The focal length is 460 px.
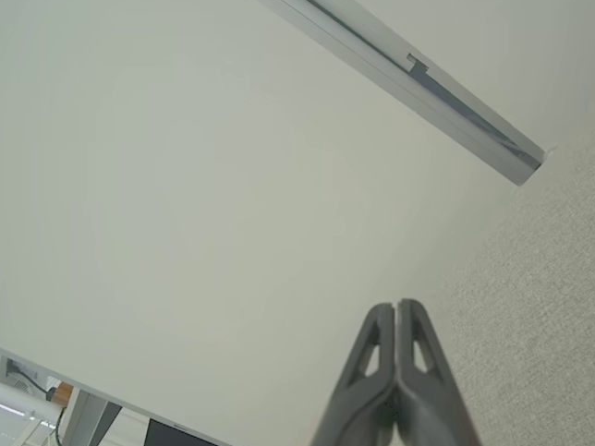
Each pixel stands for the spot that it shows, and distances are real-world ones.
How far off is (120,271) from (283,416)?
1.677 ft

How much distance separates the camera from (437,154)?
0.725m

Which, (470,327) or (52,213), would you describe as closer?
(470,327)

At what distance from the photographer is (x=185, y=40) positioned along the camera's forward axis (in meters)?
0.737

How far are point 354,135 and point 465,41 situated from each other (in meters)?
0.216

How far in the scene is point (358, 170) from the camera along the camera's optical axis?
773 mm

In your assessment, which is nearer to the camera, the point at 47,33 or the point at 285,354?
the point at 47,33

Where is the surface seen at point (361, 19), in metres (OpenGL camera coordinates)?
(0.093, 0.290, -0.675)

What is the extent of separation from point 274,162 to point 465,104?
326mm

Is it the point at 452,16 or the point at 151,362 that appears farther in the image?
the point at 151,362

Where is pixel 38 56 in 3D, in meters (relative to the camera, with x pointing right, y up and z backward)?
(-0.389, 0.251, -0.804)

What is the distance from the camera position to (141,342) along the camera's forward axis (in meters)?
1.092

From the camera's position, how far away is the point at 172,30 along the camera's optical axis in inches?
28.88

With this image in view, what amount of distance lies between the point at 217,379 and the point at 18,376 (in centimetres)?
75.0

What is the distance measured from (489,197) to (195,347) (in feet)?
2.378

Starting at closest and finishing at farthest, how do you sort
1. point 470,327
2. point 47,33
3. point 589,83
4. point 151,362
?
1. point 470,327
2. point 589,83
3. point 47,33
4. point 151,362

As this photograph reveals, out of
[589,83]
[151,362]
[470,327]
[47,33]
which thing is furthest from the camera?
[151,362]

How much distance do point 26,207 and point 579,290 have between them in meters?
0.985

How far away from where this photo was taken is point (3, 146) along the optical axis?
0.908 metres

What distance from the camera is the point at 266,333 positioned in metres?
1.000

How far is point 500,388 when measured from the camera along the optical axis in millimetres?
259

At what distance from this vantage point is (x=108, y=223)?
0.942 metres

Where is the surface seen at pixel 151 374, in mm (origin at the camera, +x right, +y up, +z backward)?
(-347, -367, -1142)
